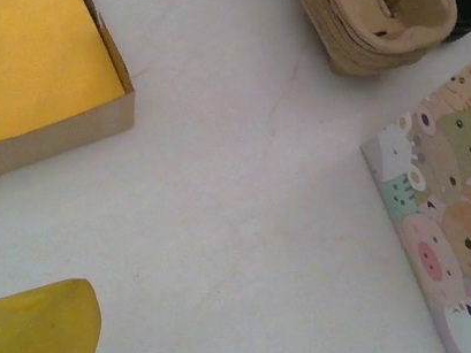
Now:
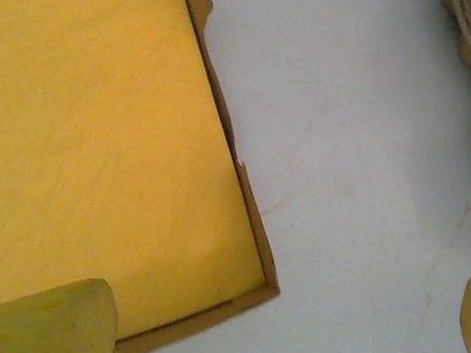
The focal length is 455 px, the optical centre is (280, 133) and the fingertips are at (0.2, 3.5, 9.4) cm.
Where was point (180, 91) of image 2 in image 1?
out of view
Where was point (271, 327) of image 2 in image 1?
[143, 150]
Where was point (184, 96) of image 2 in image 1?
out of view
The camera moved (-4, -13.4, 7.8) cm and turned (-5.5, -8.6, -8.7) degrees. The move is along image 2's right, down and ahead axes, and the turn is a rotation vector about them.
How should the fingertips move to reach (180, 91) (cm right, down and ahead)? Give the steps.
In image 1: out of view, so can't triangulate
Depth by eye ≈ 24.8 cm
Right of the camera = (x − centre x) × depth / focal length = (180 − 280) × 24.8 / 455 = -5.5 cm
Down from the camera = (y − centre y) × depth / focal length = (91 − 133) × 24.8 / 455 = -2.3 cm
Offset = (right, down, depth) − fingertips = (-5.5, -2.3, 24.8) − (0.2, 3.5, 9.4) = (-5.7, -5.8, 15.4) cm
If I closed now, would that point be between the fingertips? no
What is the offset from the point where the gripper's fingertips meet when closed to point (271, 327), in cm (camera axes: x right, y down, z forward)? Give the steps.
In image 1: (143, 150)
Lens distortion: small
With the camera's turn undone = (143, 150) rotated by (5.5, 8.6, 8.7) degrees = (217, 91)
Parallax in y = 91 − 327 = -236 px
Pixels from centre = 91 − 133 = -42 px
Depth = (focal length × move down − pixels from centre × move ahead) / parallax = (455 × (-13.4) − (-42) × 7.8) / (-236) = (-6097 − (-327.6)) / (-236) = -5769.4 / (-236) = 24.4 cm
Right of the camera = (x − centre x) × depth / focal length = (271 − 280) × 24.4 / 455 = -0.5 cm
Down from the camera = (y − centre y) × depth / focal length = (327 − 133) × 24.4 / 455 = 10.4 cm
Offset = (right, down, depth) − fingertips = (-0.5, 10.4, 24.4) − (0.2, 3.5, 9.4) = (-0.7, 6.9, 15.0) cm
If I closed now, would that point be between the fingertips? no
